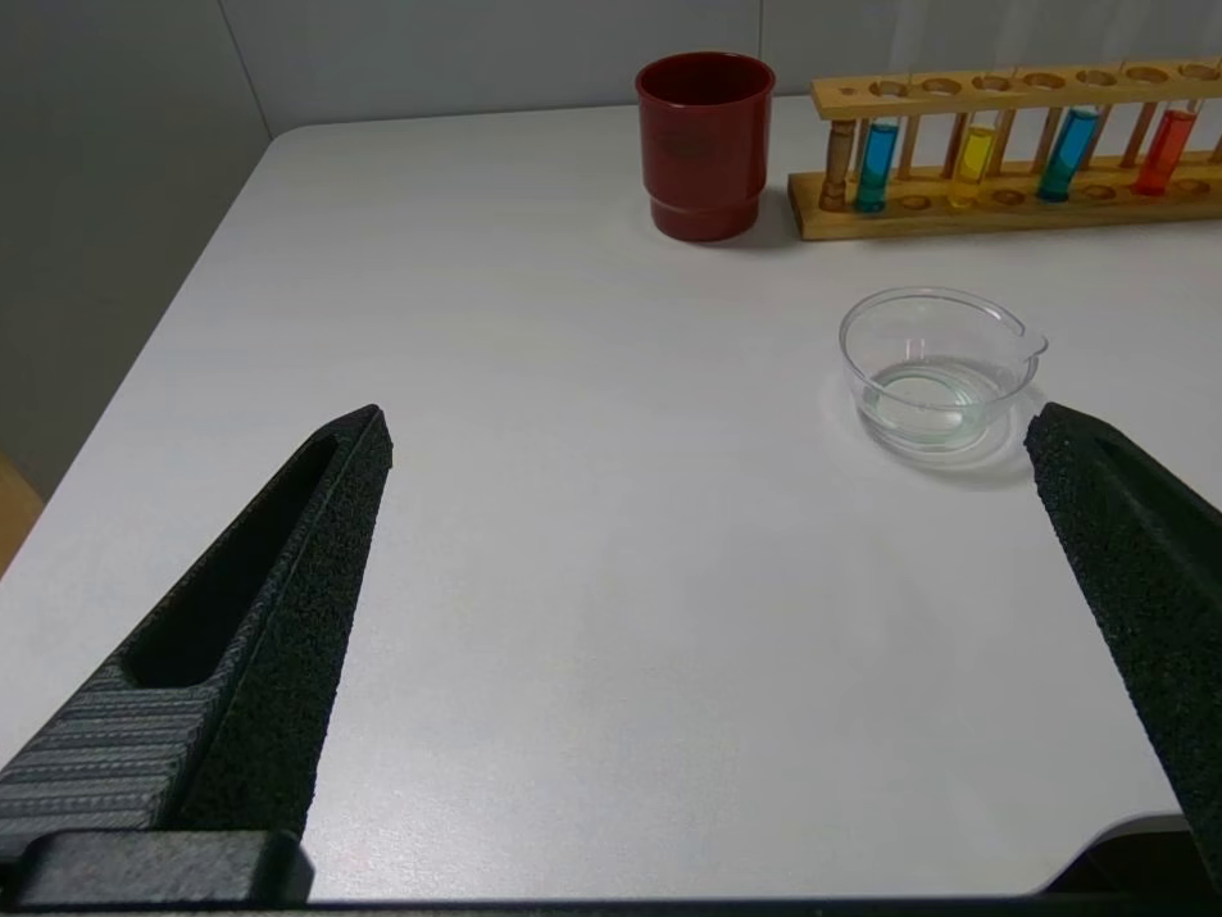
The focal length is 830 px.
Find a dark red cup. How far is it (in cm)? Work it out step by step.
Location: (703, 145)
Opposite edges: (705, 51), (705, 243)
Apparent size = 243 - 51 = 192 px
Actual size: about 11.6 cm
Distance = focal length * actual size / apparent size = 830 * 11.6 / 192 = 50.1 cm
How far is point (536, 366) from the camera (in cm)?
44.1
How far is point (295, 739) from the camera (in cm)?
8.8
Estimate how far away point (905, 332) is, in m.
0.45
